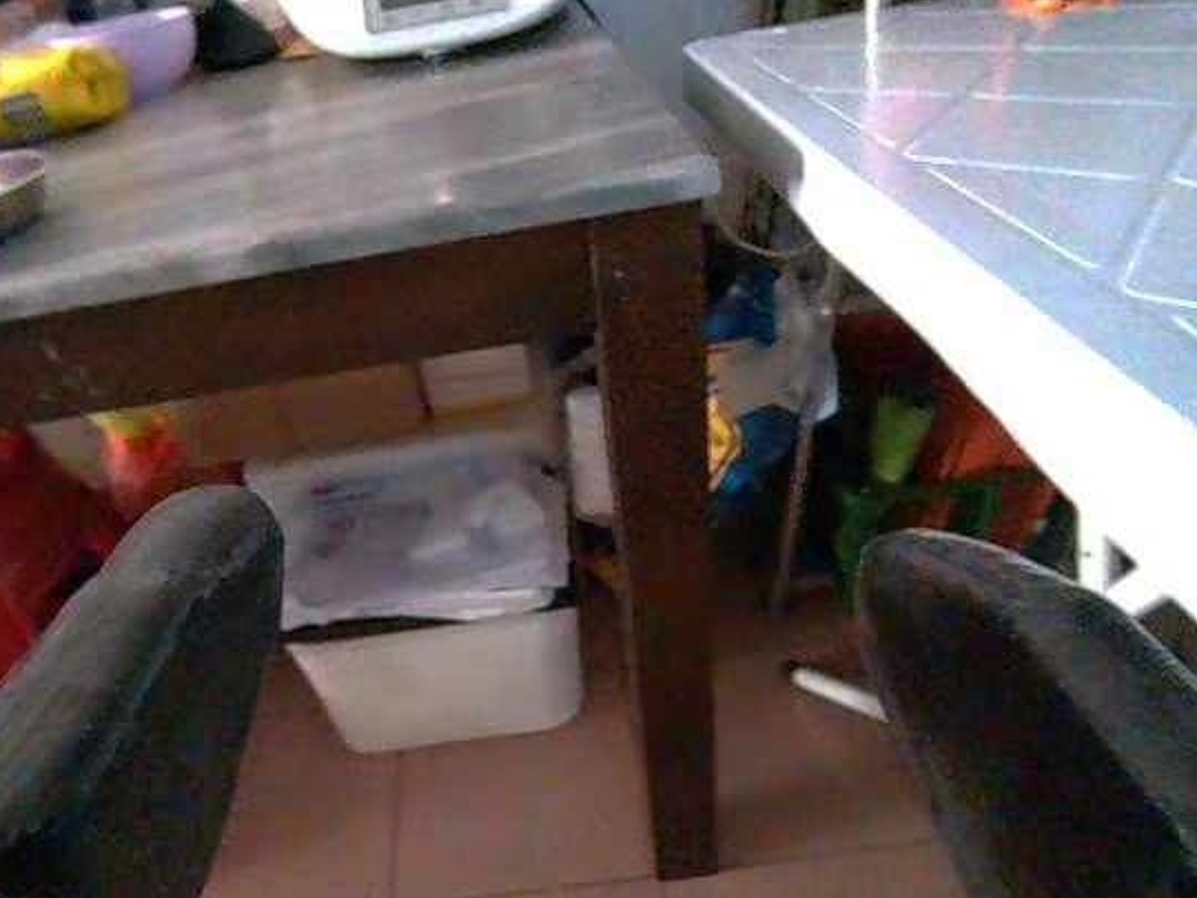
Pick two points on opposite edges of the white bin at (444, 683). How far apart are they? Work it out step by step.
True span ~ 29.9 cm
Endpoints: (322, 699), (579, 666)
Span in pixels = sqrt((579 - 322)**2 + (699 - 666)**2) = 259 px
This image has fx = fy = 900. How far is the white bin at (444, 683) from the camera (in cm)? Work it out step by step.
Depth = focal length * true span / span in pixels = 900 * 29.9 / 259 = 103.9 cm
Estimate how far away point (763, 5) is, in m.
0.972
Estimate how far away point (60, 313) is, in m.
0.499
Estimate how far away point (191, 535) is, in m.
0.084
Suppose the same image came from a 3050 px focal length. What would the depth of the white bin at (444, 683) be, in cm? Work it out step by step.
Depth = focal length * true span / span in pixels = 3050 * 29.9 / 259 = 352.1 cm
